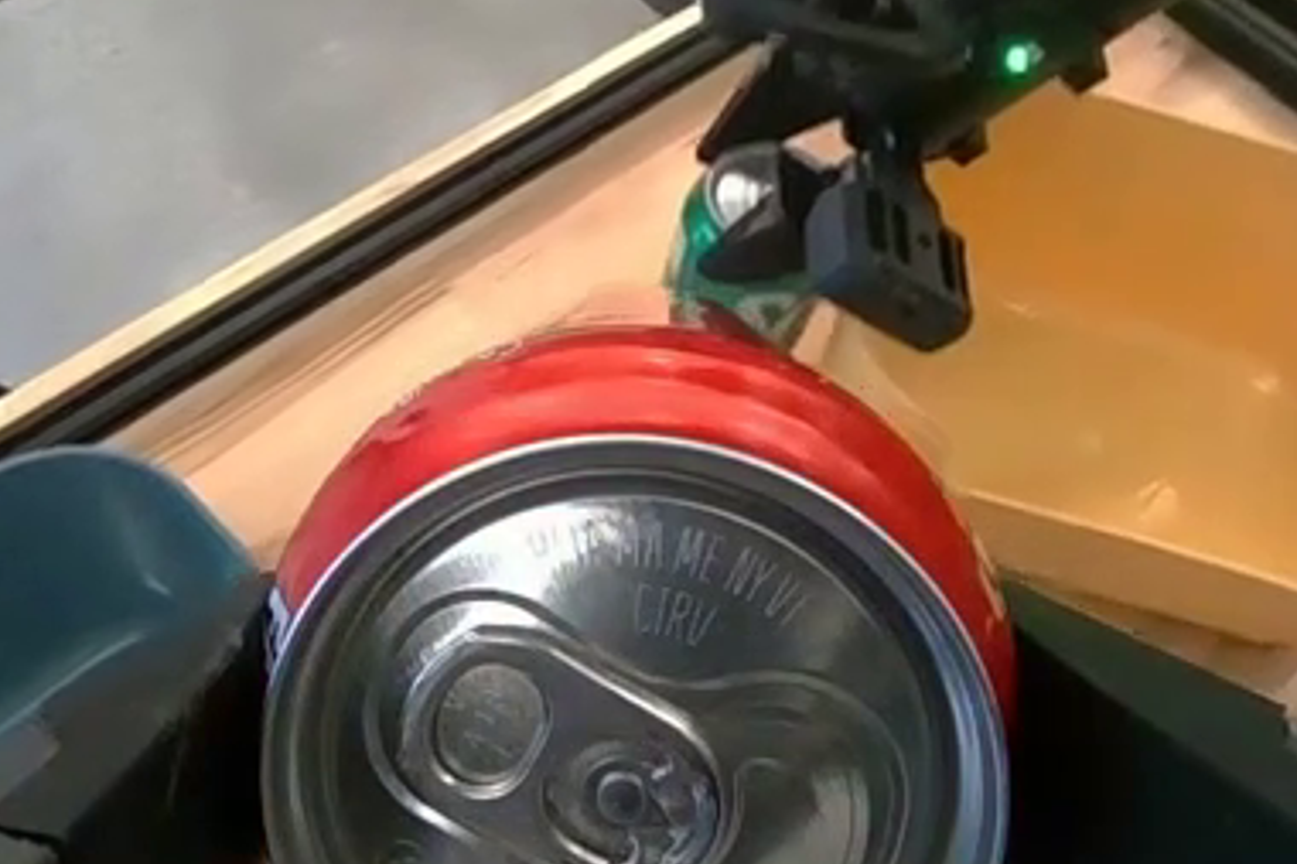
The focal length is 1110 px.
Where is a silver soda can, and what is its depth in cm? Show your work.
Position in the image: (636, 787)
Opposite edges: (267, 739), (1001, 739)
Size in pixels = 1001 − 267 = 734 px
True size ≈ 5.1 cm
Distance = focal length × true size ÷ size in pixels = 1110 × 5.1 ÷ 734 = 7.7 cm
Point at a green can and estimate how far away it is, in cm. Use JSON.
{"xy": [732, 186], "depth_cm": 38.5}
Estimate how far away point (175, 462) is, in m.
0.48
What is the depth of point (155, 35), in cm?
175.0
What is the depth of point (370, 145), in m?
1.68
